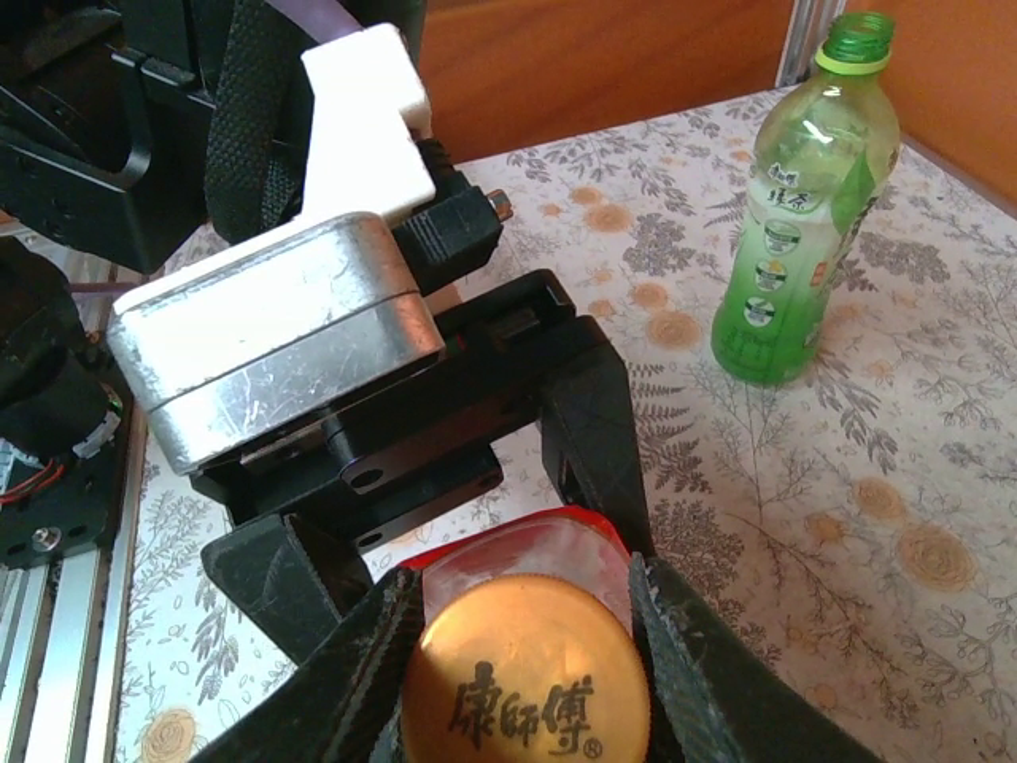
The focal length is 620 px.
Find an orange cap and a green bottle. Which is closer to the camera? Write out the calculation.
Orange cap: at (525, 689), depth ≈ 7.4 cm
Green bottle: at (790, 223), depth ≈ 31.8 cm
Compare the depths: 7.4 < 31.8
Closer to the camera: orange cap
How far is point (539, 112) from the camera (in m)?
0.695
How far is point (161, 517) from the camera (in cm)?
39.1
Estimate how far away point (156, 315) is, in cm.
8.1
